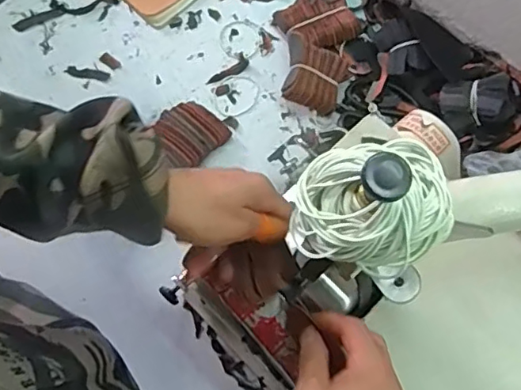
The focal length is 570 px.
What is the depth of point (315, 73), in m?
0.633
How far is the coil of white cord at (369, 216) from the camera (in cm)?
29.5
